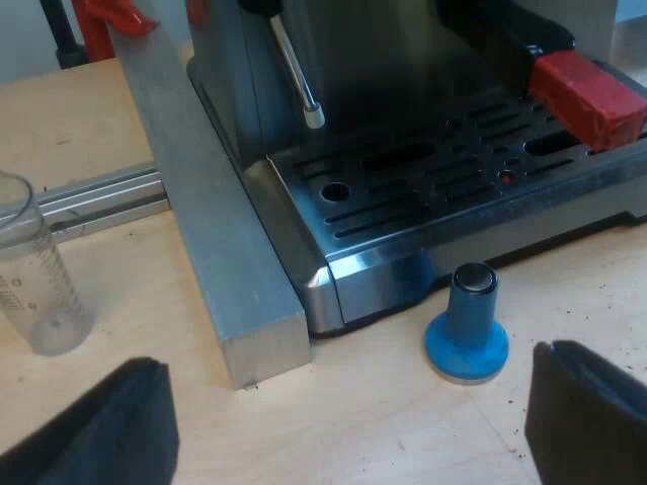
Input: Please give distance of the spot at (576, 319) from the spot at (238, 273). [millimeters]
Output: Roughly 217 mm in a straight line.
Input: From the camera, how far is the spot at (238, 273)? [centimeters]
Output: Depth: 37.6 cm.
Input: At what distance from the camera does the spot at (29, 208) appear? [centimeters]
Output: 34.1 cm.
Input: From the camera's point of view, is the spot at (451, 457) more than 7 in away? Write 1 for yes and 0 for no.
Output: 1
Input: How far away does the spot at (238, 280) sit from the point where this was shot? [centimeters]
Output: Depth: 37.1 cm.
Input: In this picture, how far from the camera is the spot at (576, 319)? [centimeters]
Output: About 39.2 cm from the camera.
